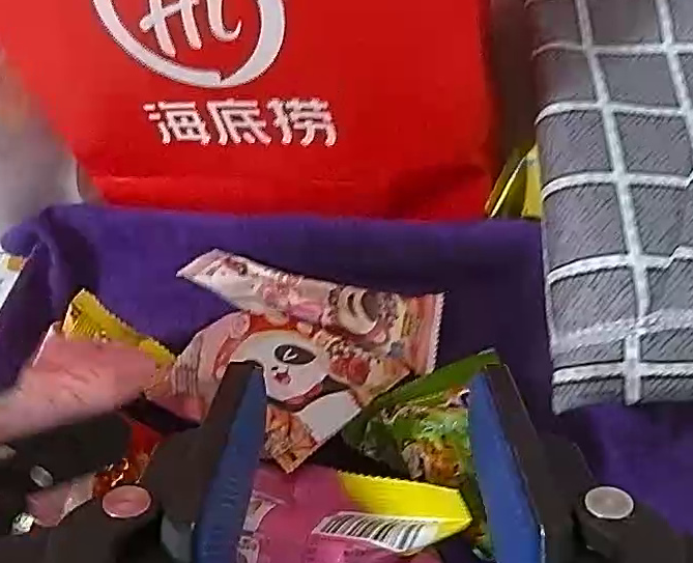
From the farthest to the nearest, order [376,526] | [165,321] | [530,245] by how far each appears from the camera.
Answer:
[165,321], [530,245], [376,526]

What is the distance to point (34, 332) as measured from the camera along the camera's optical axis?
332 mm

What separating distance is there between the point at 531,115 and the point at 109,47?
206mm

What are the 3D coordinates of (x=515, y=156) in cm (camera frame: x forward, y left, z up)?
(30.6, -8.4, 6.2)

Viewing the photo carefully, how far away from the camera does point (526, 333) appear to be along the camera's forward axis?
27.8 cm

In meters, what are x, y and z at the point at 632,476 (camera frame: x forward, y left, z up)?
(0.211, -0.104, -0.074)

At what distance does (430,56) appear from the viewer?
0.772ft

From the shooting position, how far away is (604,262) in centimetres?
23.5

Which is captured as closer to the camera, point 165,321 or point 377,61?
point 377,61

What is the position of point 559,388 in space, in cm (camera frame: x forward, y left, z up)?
(23.4, -8.1, -4.2)

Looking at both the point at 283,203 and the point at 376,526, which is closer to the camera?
the point at 376,526

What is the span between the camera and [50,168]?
360 mm

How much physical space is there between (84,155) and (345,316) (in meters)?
0.174

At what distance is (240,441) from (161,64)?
0.212 metres

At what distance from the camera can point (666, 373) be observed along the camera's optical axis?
21.2 cm

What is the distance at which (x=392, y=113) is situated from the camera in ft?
0.859

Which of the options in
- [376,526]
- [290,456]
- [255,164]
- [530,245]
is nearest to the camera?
[376,526]

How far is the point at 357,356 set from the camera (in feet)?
0.867

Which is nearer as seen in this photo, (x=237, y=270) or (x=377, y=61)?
(x=377, y=61)

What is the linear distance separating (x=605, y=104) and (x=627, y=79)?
2.3cm

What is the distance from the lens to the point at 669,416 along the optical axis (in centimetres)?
21.9

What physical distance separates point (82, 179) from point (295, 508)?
0.269 metres

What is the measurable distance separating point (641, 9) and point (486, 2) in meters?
0.098
